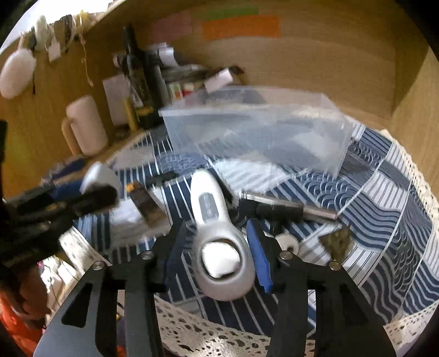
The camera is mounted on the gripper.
Prompt: Tell me which of the point at 224,140 and the point at 130,108 sits nearer to the lens.
Response: point at 224,140

Prompt: Would you say the point at 241,77 sits under 9.9 in away from the camera? True or false?
Response: False.

Prompt: Range to the point at 276,69 (inches)? Leave out the unit.
Response: 12.9

Prompt: Given the point at 200,48 and the point at 84,236, return the one closer to the camera.
Response: point at 84,236

Prompt: Depth estimate for the point at 300,72, please. Use inches. Leave out the unit.
Response: 12.1

Prompt: Q: distance between the point at 200,48 and the point at 84,236 (inches)? Leave out the unit.
Response: 19.5

Prompt: What distance separates the point at 276,69 from the point at 224,140 (inches)? Leave out the unit.
Response: 11.2

